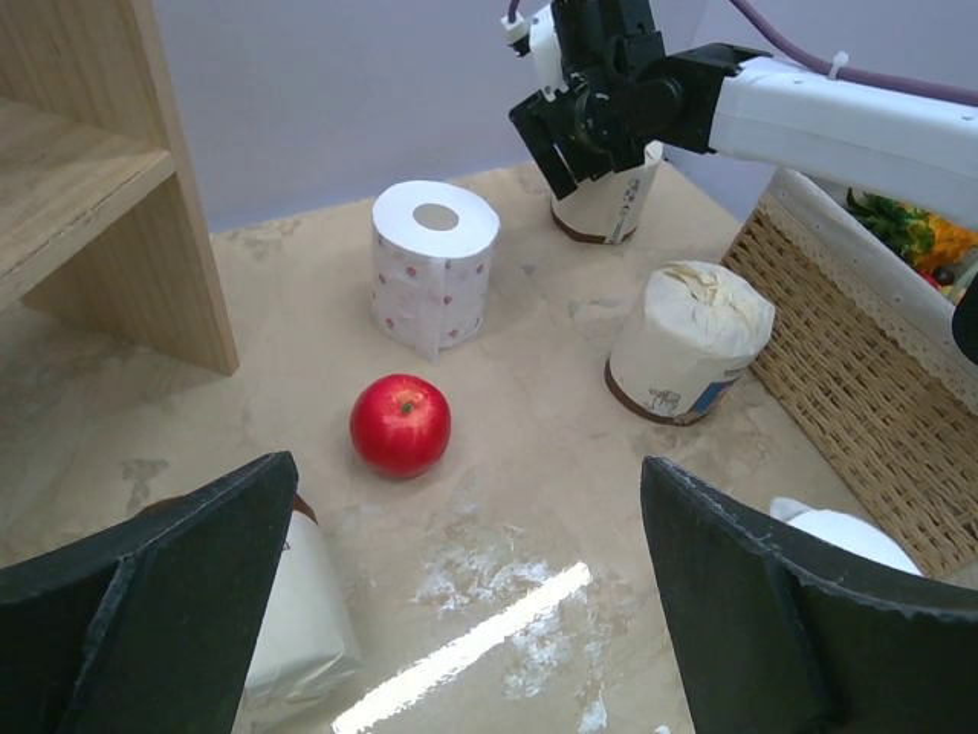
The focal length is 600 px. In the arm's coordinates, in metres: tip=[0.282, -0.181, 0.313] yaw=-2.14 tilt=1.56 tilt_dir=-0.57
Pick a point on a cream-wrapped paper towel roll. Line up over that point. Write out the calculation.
Cream-wrapped paper towel roll: at (436, 230)
Going straight down, the gripper lands at: (408, 720)
Error right in the image ≈ -0.015 m, ignoring height (the point only appears right of the landing spot because of the viewpoint)
Error up in the image ≈ 0.359 m
Image right, in the arm's axes = (cos(yaw), sin(yaw)) = (cos(-2.14), sin(-2.14)) = (-0.539, -0.842)
Image up, in the arm's axes = (-sin(yaw), cos(yaw)) = (0.842, -0.539)
Move = error right × image right + error up × image up = -0.015 × (-0.539, -0.842) + 0.359 × (0.842, -0.539) = (0.310, -0.181) m
Target = tip + move = (0.282, -0.181) + (0.310, -0.181) = (0.592, -0.362) m
Distance to move = √(0.310² + (-0.181)²) = 0.359 m
Lined up to begin with (within 0.02 m)? 0.359 ≥ 0.02, so no
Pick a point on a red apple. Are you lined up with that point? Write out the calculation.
Red apple: at (402, 416)
Going straight down, the gripper lands at: (408, 720)
Error right in the image ≈ -0.024 m
Error up in the image ≈ 0.179 m
Image right, in the arm's axes = (cos(yaw), sin(yaw)) = (cos(-2.14), sin(-2.14)) = (-0.539, -0.842)
Image up, in the arm's axes = (-sin(yaw), cos(yaw)) = (0.842, -0.539)
Move = error right × image right + error up × image up = -0.024 × (-0.539, -0.842) + 0.179 × (0.842, -0.539) = (0.164, -0.076) m
Target = tip + move = (0.282, -0.181) + (0.164, -0.076) = (0.446, -0.257) m
Distance to move = √(0.164² + (-0.076)²) = 0.181 m
Lined up (within 0.02 m)? 0.181 ≥ 0.02, so no
